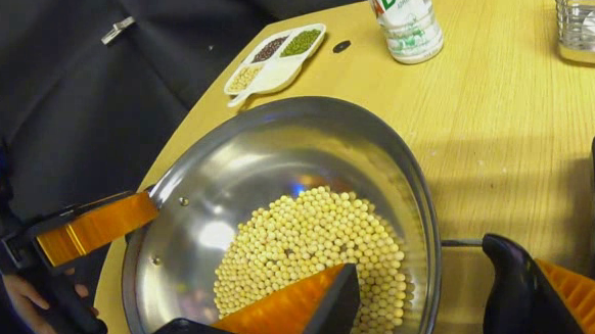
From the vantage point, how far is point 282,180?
288mm

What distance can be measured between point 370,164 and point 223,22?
642mm

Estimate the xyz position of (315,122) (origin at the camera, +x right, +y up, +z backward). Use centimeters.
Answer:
(1.3, 3.8, -24.6)

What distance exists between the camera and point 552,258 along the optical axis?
5.82 inches

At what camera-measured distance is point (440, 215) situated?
0.21 metres

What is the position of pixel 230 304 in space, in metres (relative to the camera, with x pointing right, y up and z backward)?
(-0.070, -0.131, -0.259)

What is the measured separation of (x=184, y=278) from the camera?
0.925 feet

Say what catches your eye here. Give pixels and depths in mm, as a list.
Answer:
- pot (261,160): 296 mm

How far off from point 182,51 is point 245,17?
199 mm

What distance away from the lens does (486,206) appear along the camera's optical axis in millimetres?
196

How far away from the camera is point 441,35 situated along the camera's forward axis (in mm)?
312

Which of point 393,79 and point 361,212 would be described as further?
point 393,79

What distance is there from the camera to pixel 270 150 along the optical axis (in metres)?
0.29

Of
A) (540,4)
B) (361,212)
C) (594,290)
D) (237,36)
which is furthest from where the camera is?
(237,36)

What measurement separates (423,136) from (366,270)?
5.49 inches

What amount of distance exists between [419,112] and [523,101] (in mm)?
97

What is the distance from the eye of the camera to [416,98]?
0.30 meters

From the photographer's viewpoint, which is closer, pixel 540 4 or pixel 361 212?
pixel 361 212
